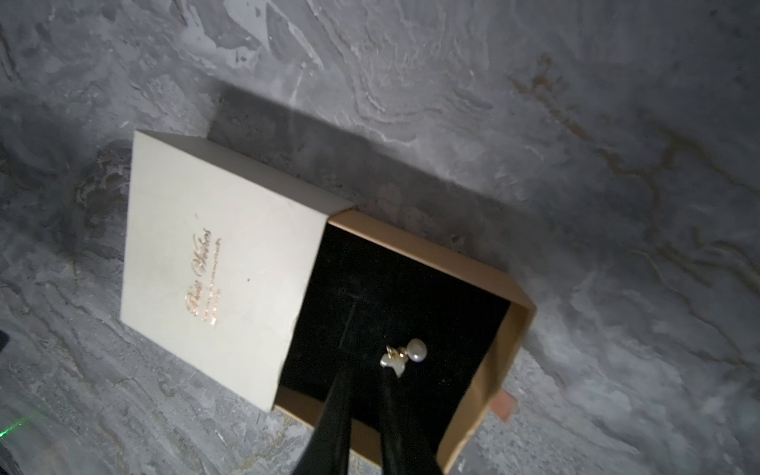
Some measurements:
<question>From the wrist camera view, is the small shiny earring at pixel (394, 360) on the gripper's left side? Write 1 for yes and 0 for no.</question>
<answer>0</answer>
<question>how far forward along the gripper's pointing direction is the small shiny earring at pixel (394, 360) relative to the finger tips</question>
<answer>1.7 cm</answer>
